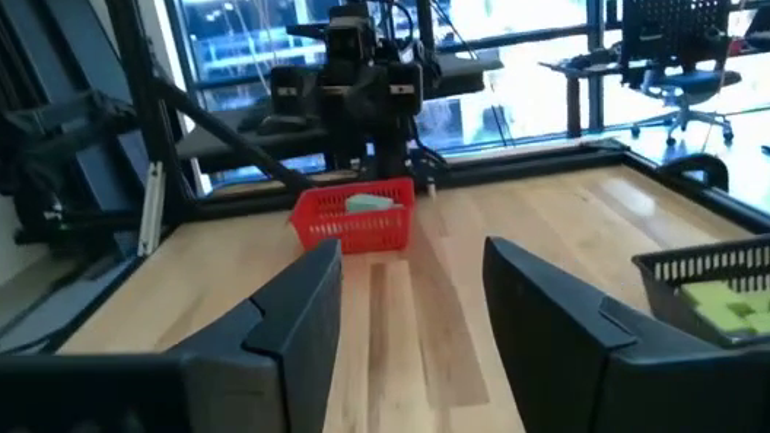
- depth to the red bin at pixel 353,217: 56.5cm.
- the red bin at pixel 353,217 - width: 14.8cm.
